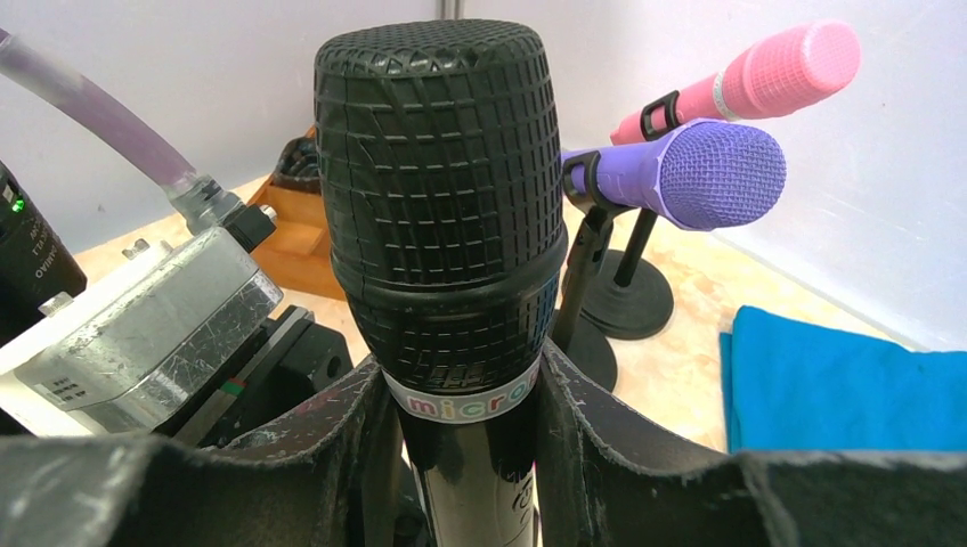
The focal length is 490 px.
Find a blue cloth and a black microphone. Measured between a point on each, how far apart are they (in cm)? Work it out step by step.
Blue cloth: pixel (827, 390), depth ≈ 41.1 cm
Black microphone: pixel (438, 143), depth ≈ 6.6 cm
Gap in the image plane ≈ 31.6 cm
Depth gap = 41.1 − 6.6 = 34.5 cm
Straight-line distance = √(gap in the image plane² + depth gap²) = √(31.6² + 34.5²) = 46.8 cm
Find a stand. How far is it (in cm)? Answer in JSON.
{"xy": [578, 339], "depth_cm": 42.6}
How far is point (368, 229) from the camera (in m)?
0.074
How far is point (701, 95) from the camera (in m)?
0.332
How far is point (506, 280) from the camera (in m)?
0.079
